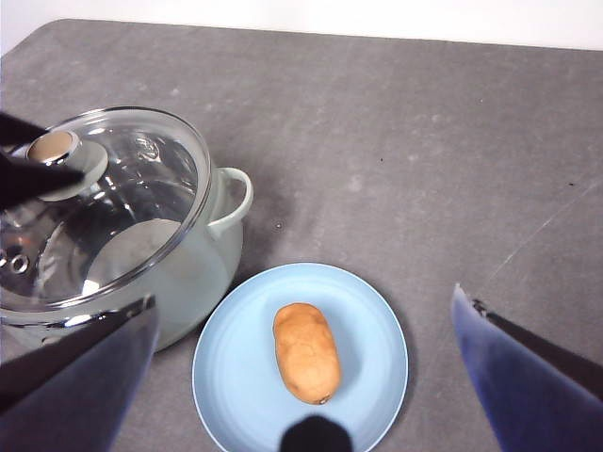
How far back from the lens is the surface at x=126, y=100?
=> About 71.8 cm from the camera.
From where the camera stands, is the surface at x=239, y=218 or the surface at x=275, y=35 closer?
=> Closer: the surface at x=239, y=218
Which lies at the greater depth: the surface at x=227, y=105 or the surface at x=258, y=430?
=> The surface at x=227, y=105, it's more distant.
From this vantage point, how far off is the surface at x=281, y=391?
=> I'd say 40.5 cm.
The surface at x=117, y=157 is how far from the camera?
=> That's 47.6 cm.
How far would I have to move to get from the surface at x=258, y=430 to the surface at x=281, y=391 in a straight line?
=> The distance is about 3.9 cm.
